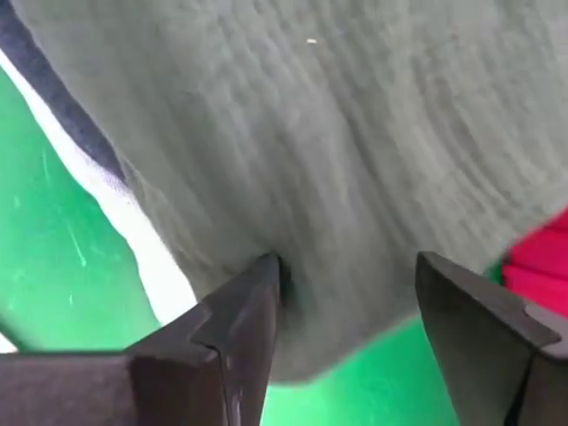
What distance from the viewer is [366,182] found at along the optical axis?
112mm

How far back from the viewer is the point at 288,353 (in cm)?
11.1

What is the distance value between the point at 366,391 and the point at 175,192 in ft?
0.67

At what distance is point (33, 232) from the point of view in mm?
164

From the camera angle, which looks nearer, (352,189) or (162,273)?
(352,189)

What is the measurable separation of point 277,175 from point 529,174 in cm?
8.2

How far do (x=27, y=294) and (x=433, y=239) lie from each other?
0.536ft

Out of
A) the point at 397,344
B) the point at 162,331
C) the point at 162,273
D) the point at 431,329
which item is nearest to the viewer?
the point at 162,331

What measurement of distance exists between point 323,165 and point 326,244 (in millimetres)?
23

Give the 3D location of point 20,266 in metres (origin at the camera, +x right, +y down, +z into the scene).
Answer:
(-0.109, 0.022, 0.164)

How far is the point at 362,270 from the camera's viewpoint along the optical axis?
0.11 m

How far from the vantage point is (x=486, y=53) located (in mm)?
117

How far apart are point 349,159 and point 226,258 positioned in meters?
0.05

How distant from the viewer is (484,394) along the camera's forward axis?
0.230 feet

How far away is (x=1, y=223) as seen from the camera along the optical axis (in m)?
0.16

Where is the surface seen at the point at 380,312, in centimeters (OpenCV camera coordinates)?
(2.8, 2.9, 11.1)

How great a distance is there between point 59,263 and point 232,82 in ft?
0.39

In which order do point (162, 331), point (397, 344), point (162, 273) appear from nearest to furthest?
point (162, 331), point (162, 273), point (397, 344)

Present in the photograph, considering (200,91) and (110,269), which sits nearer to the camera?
(200,91)

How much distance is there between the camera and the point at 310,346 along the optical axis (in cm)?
11.1

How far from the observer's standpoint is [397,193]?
112mm

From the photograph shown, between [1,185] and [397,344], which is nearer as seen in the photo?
[1,185]

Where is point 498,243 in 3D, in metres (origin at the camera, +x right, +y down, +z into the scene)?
(0.067, 0.009, 0.114)
